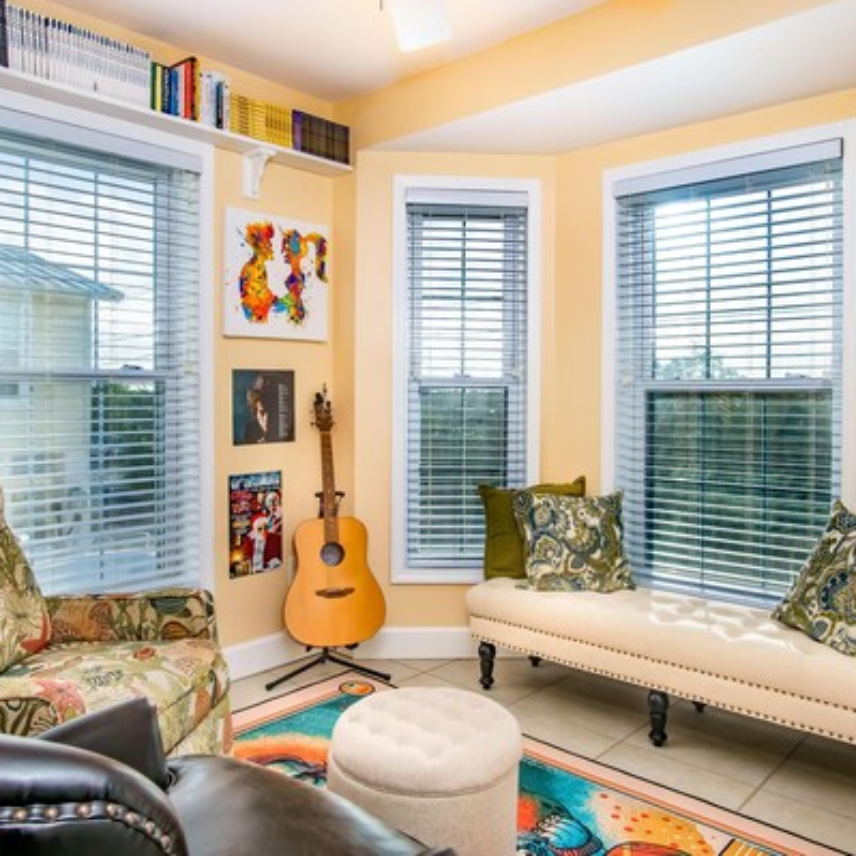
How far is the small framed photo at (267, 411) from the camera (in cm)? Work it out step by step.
Opposite edges: (263, 369), (263, 444)
True span ~ 35.4 cm
Span in pixels = 444 - 369 = 75 px
Focal length ~ 750 px
Distance = focal length * true span / span in pixels = 750 * 35.4 / 75 = 354.0 cm
